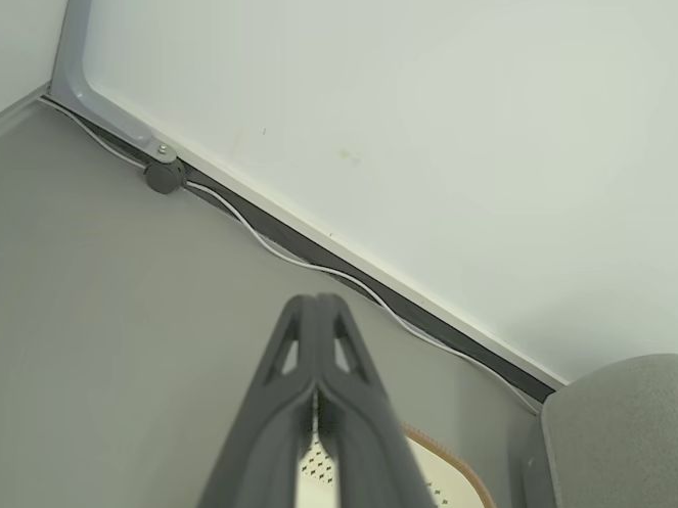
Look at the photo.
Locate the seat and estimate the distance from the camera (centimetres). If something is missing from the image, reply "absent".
(646, 503), 52 centimetres

